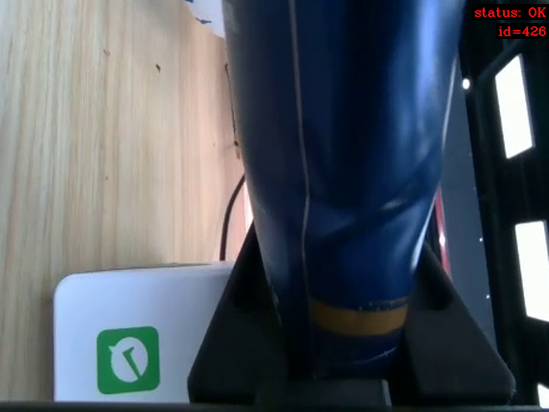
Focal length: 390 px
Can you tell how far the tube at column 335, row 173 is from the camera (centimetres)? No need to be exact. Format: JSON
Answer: {"estimate_cm": 5}
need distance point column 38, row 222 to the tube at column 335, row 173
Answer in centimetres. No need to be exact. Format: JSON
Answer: {"estimate_cm": 10}
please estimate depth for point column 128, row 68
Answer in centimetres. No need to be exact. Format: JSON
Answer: {"estimate_cm": 19}
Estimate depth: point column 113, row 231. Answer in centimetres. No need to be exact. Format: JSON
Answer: {"estimate_cm": 16}
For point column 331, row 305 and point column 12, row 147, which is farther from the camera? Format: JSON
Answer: {"estimate": "point column 12, row 147"}
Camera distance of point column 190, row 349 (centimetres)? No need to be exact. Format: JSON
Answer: {"estimate_cm": 11}
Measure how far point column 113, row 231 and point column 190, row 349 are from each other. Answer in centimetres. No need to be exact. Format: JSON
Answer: {"estimate_cm": 7}
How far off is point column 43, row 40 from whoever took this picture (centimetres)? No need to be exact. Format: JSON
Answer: {"estimate_cm": 13}
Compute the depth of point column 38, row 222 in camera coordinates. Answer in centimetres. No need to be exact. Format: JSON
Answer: {"estimate_cm": 12}
